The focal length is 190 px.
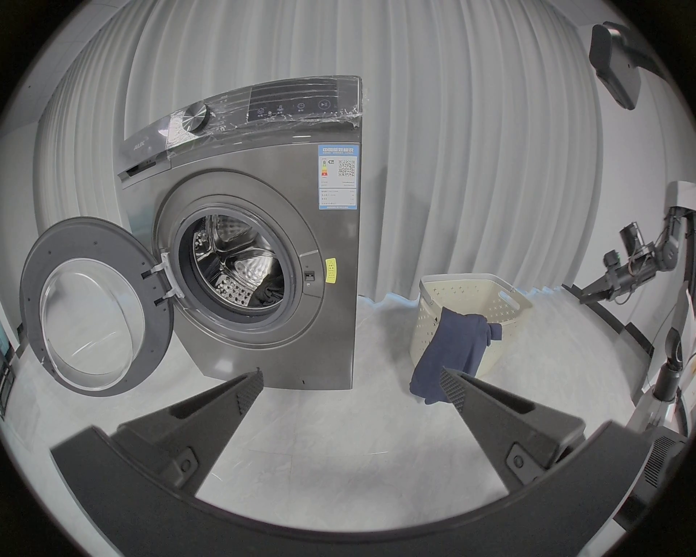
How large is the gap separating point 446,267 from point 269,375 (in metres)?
0.99

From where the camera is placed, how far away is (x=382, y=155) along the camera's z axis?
73.9cm

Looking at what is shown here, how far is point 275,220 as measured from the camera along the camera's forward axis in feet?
1.11

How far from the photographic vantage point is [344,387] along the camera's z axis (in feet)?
1.95

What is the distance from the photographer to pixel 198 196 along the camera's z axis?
303mm

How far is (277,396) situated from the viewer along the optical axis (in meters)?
0.58

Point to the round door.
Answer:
(88,304)

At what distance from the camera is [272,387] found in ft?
1.97

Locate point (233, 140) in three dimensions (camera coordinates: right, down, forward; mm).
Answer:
(-198, -237, 250)

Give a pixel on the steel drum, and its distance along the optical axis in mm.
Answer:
(235, 264), 701 mm

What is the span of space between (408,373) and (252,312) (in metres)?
0.61

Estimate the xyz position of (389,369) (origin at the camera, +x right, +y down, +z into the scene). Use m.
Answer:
(0.164, 0.368, 0.699)

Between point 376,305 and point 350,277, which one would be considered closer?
point 350,277

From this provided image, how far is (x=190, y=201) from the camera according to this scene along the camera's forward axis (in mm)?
307

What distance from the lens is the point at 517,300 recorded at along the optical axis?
54.9 centimetres

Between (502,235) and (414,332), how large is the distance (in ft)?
2.83

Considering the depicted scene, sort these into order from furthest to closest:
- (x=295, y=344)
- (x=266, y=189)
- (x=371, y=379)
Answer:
(x=371, y=379) > (x=295, y=344) > (x=266, y=189)

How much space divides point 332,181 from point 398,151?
649mm

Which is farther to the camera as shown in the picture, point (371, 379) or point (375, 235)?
point (375, 235)
